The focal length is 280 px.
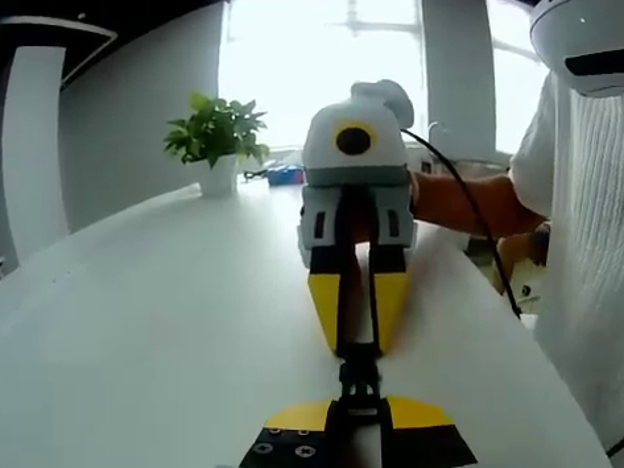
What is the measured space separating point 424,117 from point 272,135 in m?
1.246

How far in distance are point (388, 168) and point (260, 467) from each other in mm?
191

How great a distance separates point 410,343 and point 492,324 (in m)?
0.067

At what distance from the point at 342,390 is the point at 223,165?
2.801 ft

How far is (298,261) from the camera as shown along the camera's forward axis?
30.6 cm

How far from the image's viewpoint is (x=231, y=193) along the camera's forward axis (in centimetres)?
90.8

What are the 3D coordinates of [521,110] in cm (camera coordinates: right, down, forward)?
(177.8, -119.9, 179.9)

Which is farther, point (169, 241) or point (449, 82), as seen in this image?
point (449, 82)

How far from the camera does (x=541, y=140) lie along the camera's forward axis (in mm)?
253

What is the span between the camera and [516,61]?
1.668 m

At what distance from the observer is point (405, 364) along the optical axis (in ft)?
0.472

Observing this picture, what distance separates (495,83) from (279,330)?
8.632 feet

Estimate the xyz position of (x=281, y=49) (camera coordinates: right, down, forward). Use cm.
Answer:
(-31.5, -159.5, 202.7)

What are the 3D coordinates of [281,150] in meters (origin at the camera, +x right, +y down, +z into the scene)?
(-0.258, -0.680, 2.221)

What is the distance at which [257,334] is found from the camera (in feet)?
0.615

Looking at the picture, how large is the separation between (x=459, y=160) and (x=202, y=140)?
1942mm

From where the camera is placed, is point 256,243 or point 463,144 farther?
point 463,144

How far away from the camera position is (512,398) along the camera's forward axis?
0.100m

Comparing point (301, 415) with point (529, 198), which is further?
point (529, 198)

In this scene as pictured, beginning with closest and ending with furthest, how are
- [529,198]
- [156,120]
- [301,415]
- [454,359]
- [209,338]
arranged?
[301,415], [454,359], [209,338], [529,198], [156,120]

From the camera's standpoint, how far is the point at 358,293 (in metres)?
0.230

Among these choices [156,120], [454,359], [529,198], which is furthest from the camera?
[156,120]

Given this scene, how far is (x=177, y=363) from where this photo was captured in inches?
6.34
